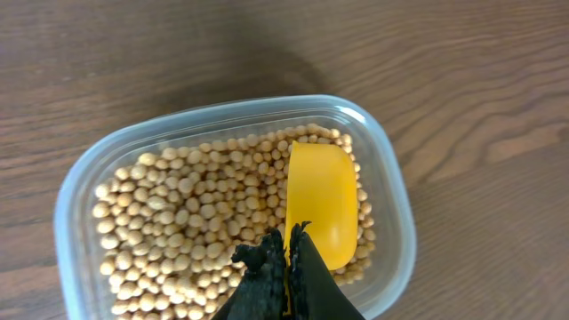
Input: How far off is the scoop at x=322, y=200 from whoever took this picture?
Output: about 127 millimeters
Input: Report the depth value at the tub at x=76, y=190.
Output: about 118 millimeters
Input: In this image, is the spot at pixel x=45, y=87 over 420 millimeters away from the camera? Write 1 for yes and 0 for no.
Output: 0
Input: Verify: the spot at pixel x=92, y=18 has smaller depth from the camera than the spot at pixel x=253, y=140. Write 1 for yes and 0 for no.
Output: 0
